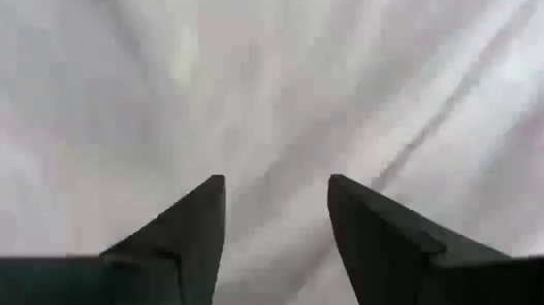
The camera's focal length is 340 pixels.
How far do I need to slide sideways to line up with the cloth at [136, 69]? left: 6.6 cm
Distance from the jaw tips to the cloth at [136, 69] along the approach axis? 6.7 cm
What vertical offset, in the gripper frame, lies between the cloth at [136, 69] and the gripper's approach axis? up: 3.0 cm
